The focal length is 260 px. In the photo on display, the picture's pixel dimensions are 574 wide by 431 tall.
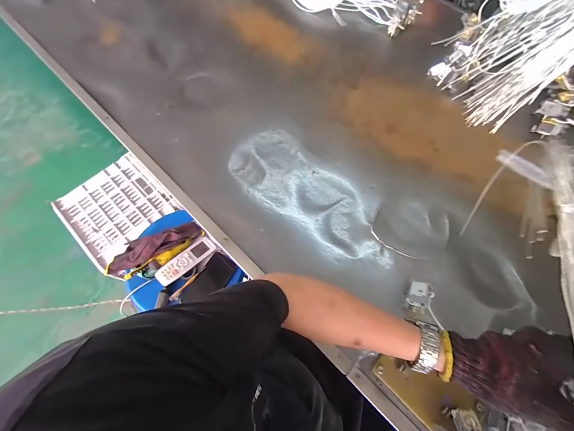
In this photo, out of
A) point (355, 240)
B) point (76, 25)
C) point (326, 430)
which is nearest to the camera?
point (326, 430)

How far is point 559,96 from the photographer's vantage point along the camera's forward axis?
0.714 metres

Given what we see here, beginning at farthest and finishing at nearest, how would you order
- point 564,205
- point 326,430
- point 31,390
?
point 326,430
point 564,205
point 31,390

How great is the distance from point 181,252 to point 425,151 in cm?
69.5

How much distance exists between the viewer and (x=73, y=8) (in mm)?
1029

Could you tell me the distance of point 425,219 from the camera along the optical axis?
1.922ft

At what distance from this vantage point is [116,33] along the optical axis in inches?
33.98

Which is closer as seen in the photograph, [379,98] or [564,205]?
[564,205]

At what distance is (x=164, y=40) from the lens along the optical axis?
0.939 metres

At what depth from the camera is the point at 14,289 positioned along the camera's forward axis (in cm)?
137.6

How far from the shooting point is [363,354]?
0.470 meters

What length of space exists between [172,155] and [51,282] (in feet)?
4.281

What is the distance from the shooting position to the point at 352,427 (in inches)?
19.44

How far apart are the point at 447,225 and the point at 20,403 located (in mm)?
676

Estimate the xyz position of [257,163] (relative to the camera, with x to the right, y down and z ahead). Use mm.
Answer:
(-74, -131, 649)

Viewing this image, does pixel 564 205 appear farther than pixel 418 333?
No

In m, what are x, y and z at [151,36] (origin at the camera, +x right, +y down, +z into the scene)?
(-0.487, -0.642, 0.916)

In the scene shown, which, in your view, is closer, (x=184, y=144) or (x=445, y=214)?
(x=445, y=214)

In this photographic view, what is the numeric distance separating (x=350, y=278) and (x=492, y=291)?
11.83 inches

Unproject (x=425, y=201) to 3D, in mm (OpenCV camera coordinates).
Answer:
(327, -34, 604)

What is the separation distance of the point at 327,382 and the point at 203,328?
0.417m

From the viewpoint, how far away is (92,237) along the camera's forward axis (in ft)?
2.727

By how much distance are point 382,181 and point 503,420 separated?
18.46 inches
